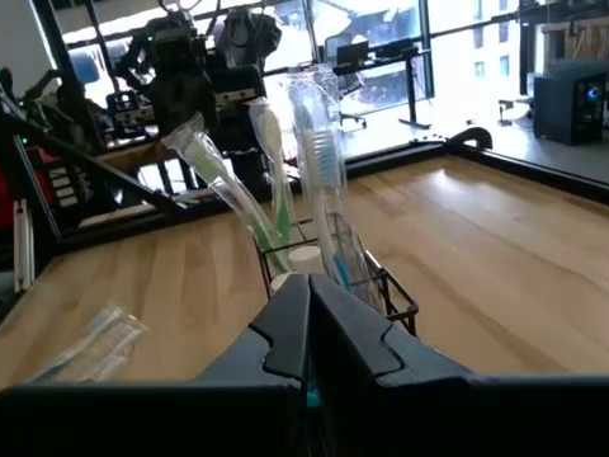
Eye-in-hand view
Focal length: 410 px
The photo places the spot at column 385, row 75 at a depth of 14 ft.
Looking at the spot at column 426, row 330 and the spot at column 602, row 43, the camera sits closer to the spot at column 426, row 330.
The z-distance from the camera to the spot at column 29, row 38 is 10 ft.
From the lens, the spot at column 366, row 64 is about 14 ft away.
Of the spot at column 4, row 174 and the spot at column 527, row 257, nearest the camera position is the spot at column 527, row 257.
